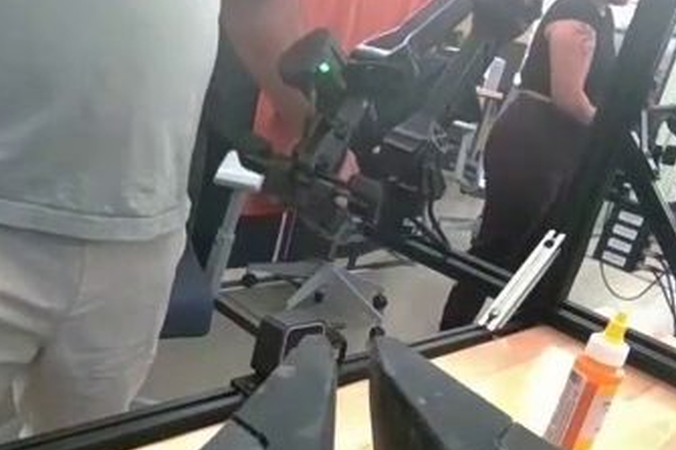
Along the gripper's pointing direction, the orange bottle located at column 594, row 384 lies ahead of the fingertips by 29.4 cm.
My fingers reach the grey shirt located at column 33, row 33 once I move 18.0 cm left, 5.5 cm up and 36.9 cm forward.
Taken left-right from the claw, the orange bottle located at column 594, row 384 is located 19.9 cm right.
